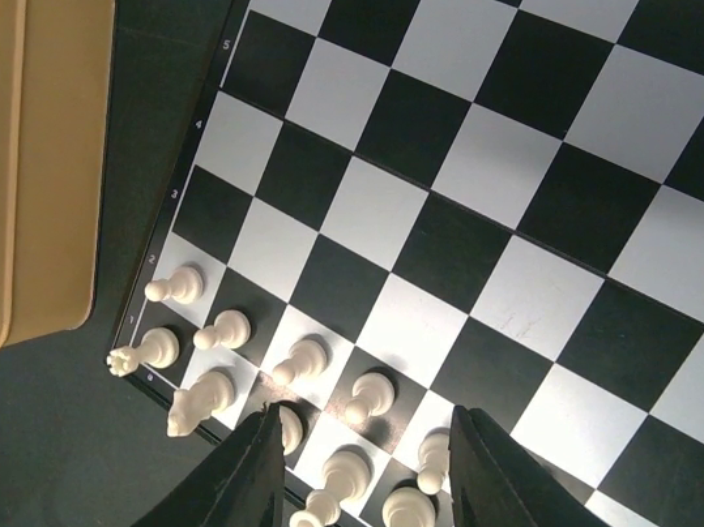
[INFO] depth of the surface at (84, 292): 25.5cm
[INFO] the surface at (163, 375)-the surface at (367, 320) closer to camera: the surface at (367, 320)
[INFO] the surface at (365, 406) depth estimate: 17.5cm
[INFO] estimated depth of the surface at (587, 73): 15.5cm
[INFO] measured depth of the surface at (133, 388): 25.8cm
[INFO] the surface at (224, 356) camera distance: 21.7cm
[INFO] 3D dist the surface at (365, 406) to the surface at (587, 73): 12.8cm
